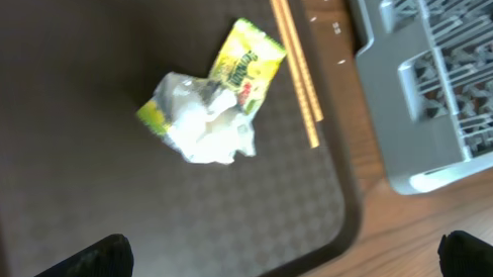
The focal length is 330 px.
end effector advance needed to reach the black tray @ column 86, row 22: 206mm.
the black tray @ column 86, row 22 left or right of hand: Left.
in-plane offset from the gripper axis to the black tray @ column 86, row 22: Left 163mm, up 38mm.
